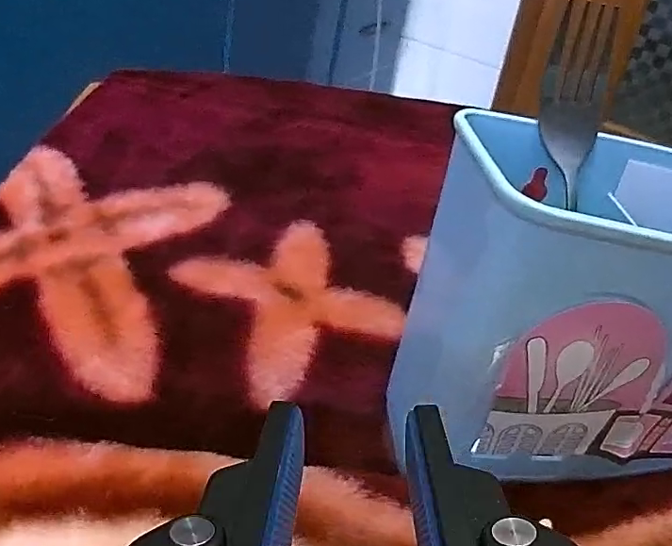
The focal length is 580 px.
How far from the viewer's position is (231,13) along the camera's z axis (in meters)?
0.836

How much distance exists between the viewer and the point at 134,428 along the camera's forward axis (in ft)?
0.610

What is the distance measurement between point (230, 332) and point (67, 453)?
8.1 centimetres

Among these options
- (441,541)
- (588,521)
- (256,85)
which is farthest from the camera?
(256,85)

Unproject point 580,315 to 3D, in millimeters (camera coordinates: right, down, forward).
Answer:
(63, 11, 141)

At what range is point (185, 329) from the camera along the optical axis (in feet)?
0.724

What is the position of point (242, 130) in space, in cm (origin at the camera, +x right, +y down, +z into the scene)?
(-5.8, -8.8, 35.3)

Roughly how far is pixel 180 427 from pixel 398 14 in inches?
55.78

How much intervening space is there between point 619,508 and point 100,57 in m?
0.706

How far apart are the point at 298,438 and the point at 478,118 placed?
0.110 metres

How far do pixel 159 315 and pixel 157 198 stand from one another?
0.084 meters

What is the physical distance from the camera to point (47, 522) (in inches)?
5.76

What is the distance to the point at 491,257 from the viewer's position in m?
0.140

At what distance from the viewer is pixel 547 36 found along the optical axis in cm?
124.3

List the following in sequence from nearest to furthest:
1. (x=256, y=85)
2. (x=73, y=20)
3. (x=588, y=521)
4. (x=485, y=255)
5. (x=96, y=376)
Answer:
(x=485, y=255) → (x=588, y=521) → (x=96, y=376) → (x=256, y=85) → (x=73, y=20)

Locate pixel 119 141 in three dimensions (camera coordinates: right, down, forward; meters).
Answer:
(-0.128, -0.077, 0.320)

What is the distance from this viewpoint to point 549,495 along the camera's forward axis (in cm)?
18.5

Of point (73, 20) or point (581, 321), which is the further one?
point (73, 20)

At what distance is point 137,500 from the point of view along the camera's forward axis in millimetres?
159

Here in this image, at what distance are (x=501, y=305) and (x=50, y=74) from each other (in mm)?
630

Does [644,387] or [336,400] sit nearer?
[644,387]

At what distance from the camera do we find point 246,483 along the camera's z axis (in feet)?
0.306
